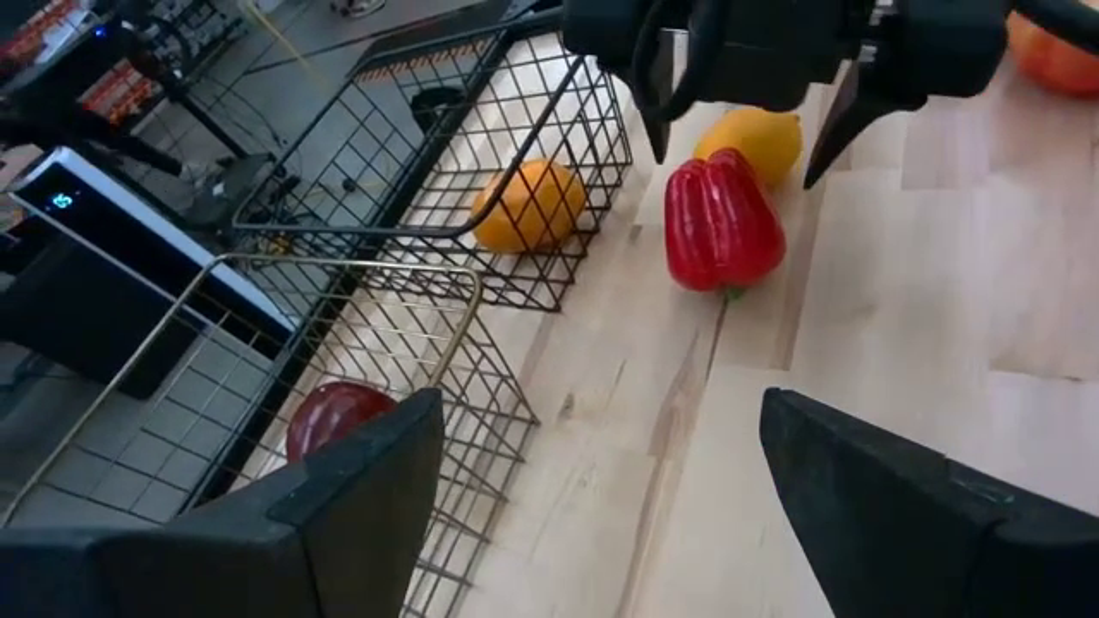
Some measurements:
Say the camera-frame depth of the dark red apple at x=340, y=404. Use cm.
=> Roughly 34.8 centimeters
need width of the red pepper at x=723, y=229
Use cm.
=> Roughly 6.1 centimeters
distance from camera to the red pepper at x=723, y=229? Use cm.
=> Roughly 31.1 centimeters
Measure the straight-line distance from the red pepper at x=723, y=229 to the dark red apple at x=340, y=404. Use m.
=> Roughly 0.254 meters
